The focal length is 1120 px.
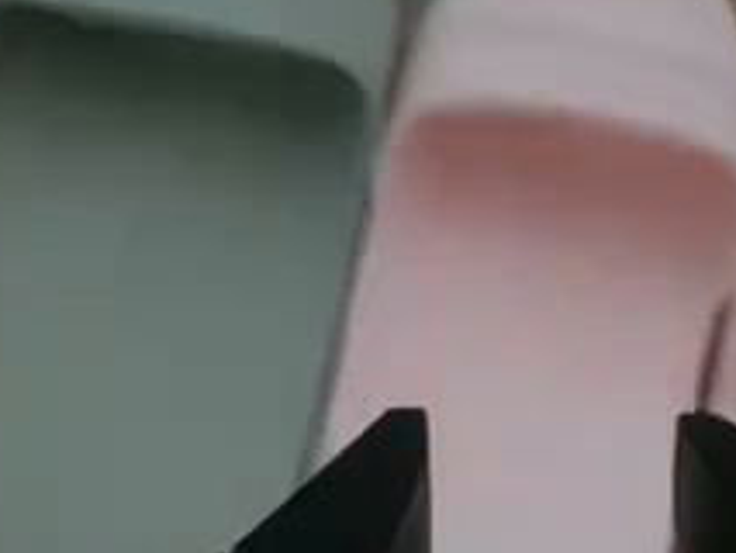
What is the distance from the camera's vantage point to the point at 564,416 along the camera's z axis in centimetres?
25.8

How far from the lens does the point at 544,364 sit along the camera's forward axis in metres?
0.264

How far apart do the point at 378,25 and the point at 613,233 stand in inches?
3.05

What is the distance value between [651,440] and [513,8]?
0.118 m

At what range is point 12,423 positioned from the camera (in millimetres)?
255

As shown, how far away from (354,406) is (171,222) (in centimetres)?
6.5

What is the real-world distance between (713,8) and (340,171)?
12.4cm

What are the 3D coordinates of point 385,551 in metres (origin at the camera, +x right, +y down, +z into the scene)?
(0.001, 0.018, 0.075)

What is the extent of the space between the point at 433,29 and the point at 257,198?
0.066 m

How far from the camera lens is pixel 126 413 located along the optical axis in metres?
0.262

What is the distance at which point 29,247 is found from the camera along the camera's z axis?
10.93 inches

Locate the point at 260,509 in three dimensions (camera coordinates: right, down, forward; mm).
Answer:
(-23, 52, 253)

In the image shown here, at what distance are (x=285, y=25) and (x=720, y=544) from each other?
0.636 feet

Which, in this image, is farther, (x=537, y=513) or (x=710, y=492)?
(x=537, y=513)

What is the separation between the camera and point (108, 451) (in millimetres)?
256

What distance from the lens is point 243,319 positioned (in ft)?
0.896

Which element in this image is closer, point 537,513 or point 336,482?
point 336,482

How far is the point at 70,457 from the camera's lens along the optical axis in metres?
0.253

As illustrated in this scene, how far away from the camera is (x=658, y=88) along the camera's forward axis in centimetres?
26.9

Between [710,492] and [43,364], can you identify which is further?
[43,364]

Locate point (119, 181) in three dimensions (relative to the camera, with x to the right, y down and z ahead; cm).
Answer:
(-5.9, -2.3, 27.5)
